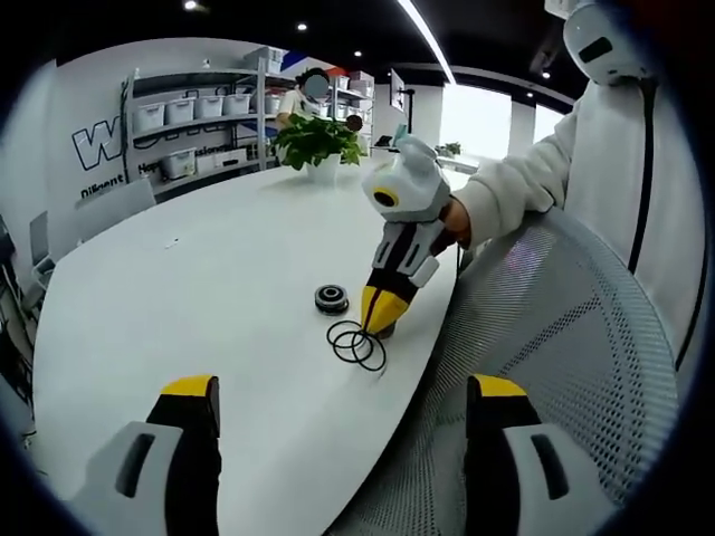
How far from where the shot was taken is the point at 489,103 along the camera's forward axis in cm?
360.7

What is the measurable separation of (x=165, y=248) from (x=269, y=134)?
2668 mm

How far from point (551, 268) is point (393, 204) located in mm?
185

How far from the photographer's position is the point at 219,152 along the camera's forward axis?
6.570 ft

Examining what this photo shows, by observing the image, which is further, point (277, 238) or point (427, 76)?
point (427, 76)

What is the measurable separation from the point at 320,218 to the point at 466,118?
549.4cm

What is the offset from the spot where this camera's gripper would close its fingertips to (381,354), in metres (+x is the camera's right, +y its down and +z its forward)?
(0.026, 0.030, 0.131)

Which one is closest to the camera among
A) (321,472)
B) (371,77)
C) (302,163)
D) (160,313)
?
(321,472)

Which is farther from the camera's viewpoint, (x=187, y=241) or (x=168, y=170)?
(x=168, y=170)

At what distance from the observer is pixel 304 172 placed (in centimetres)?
116.5

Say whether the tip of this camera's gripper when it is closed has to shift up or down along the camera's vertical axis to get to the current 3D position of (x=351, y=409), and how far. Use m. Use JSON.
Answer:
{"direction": "down", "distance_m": 0.066}

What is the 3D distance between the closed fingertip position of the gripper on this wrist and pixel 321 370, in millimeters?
124

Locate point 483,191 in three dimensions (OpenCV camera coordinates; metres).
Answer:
(0.160, -0.102, 0.251)

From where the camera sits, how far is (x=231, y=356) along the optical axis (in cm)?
22.9

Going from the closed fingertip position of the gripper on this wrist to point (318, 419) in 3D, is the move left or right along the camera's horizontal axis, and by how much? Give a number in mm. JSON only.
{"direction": "left", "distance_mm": 35}

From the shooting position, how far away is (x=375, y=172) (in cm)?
22.2

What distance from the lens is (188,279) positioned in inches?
13.67

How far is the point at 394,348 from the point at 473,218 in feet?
0.577

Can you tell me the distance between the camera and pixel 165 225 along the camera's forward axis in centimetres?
58.1

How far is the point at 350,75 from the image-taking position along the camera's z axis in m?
3.325

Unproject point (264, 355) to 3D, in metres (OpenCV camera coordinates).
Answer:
(-0.099, 0.091, 0.237)

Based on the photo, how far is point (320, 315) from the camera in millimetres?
295

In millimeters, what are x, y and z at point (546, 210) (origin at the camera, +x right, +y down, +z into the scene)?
(271, -89, 242)

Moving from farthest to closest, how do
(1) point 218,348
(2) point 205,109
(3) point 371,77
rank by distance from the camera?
(3) point 371,77 → (2) point 205,109 → (1) point 218,348

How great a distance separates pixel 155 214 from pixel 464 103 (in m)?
5.849

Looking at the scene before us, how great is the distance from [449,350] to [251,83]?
3161 millimetres
